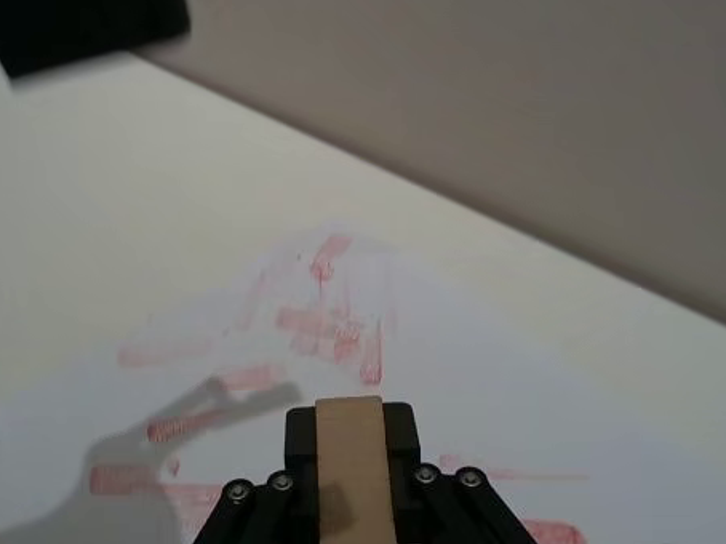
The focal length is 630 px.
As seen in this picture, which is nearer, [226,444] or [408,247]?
[226,444]

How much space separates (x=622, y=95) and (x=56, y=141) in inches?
13.90

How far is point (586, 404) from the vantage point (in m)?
0.262

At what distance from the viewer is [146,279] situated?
324mm

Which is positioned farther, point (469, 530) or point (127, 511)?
point (127, 511)

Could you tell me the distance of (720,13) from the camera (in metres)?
0.234

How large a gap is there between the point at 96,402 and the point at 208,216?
0.412ft

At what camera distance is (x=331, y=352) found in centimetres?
28.5

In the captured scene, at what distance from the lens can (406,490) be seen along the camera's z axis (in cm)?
14.5

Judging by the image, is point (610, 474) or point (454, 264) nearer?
point (610, 474)

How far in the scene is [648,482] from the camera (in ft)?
0.784

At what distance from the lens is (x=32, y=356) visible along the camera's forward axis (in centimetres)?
29.3

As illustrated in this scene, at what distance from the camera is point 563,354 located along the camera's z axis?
28.0 cm

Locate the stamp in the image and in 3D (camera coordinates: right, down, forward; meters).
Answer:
(354, 474), at (-0.002, 0.047, 0.148)

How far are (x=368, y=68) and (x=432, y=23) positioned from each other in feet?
0.185

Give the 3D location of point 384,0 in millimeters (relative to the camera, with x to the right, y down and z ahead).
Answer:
(12, -147, 339)

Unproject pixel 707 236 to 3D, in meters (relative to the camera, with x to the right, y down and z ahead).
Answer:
(0.152, -0.016, 0.284)

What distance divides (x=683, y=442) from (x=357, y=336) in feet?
0.455
